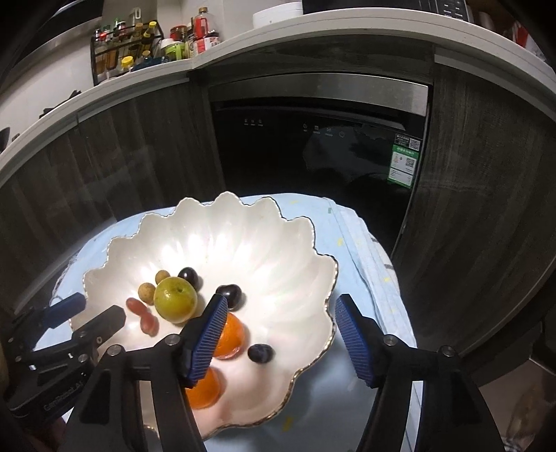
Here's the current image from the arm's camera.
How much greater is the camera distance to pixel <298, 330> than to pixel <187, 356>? 10.3 centimeters.
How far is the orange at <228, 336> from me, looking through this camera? 16.3 centimeters.
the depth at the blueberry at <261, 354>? 16.1 centimeters.
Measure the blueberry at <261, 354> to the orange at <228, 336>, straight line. 3.2 centimeters.
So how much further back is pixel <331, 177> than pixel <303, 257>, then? 20.9 centimeters.
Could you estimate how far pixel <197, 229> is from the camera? 27.9 centimeters.
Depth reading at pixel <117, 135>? 40.8 centimeters.
